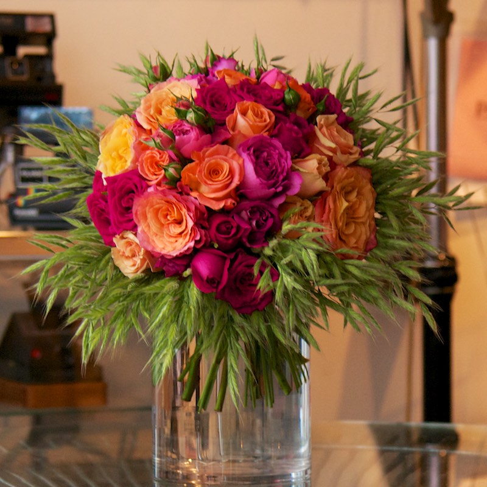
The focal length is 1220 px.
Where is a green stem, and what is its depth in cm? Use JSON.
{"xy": [210, 378], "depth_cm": 114.8}
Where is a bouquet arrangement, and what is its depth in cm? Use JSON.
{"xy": [237, 215], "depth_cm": 108.3}
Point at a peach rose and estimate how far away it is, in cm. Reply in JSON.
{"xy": [349, 210], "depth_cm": 111.9}
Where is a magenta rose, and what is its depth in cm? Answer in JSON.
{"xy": [267, 170], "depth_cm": 107.5}
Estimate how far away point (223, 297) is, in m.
1.100
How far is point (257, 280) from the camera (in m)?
1.087
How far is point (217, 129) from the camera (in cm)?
110.8
